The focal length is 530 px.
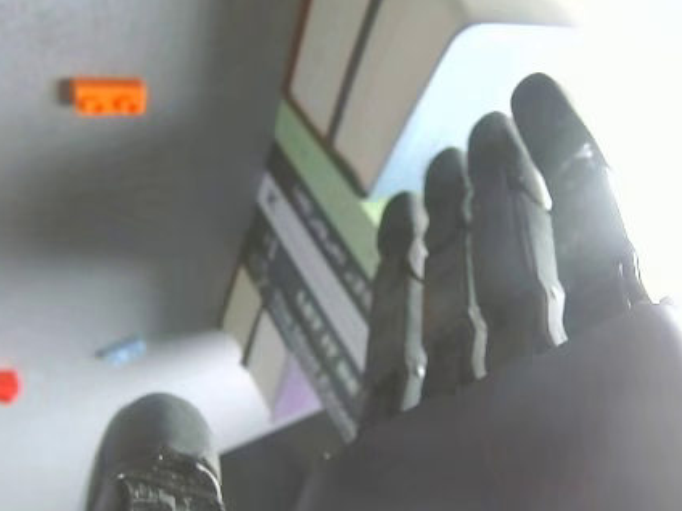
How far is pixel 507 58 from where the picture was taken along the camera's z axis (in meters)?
0.23

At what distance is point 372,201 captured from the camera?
270 mm

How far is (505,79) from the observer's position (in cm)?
24.0

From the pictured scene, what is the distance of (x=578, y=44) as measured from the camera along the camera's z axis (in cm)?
24.6

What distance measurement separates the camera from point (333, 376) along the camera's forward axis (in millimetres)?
309

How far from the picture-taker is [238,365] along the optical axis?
21.40 inches

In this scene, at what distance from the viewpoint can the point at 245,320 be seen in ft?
1.38
